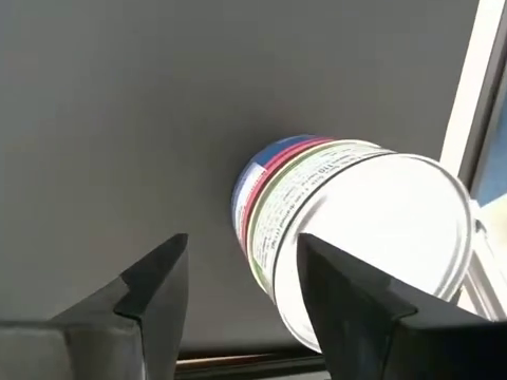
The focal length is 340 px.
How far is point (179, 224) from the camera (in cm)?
18.7
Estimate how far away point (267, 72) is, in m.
0.175
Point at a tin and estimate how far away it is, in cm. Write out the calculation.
Pixel: (344, 190)
Opposite edges: (250, 265), (459, 181)
Apparent span = sqrt((459 - 250)^2 + (265 - 181)^2) = 225 px
Real span: about 8.7 cm
Depth = focal length * real span / apparent span = 340 * 8.7 / 225 = 13.1 cm
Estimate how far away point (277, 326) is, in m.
0.222
